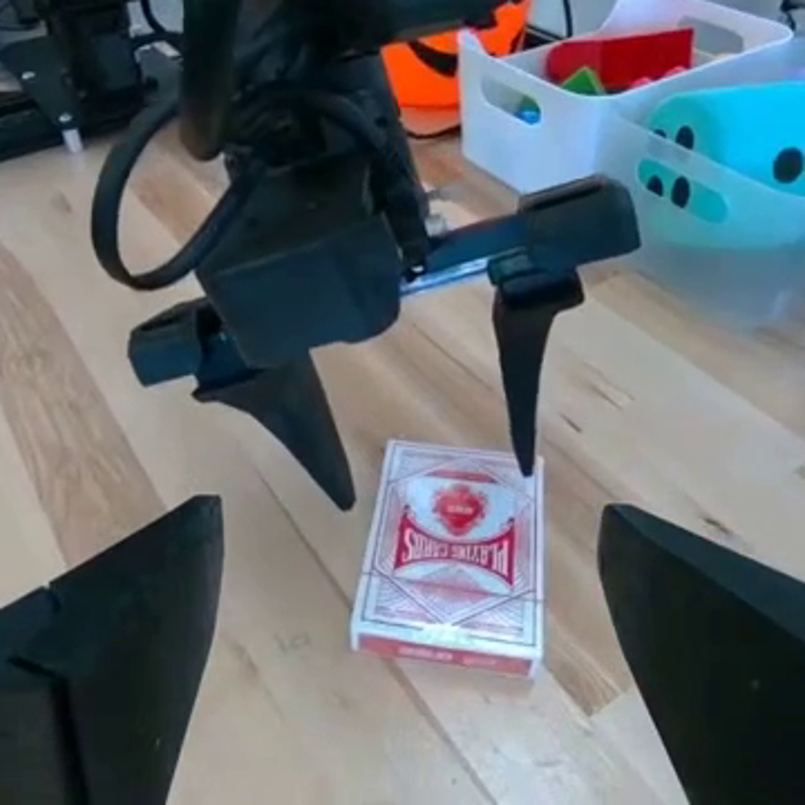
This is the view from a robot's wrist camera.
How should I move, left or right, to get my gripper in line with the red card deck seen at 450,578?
right
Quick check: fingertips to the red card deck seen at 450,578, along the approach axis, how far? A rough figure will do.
13 centimeters
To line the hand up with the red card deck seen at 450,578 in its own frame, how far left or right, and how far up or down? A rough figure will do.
right: 3 centimeters; down: 10 centimeters
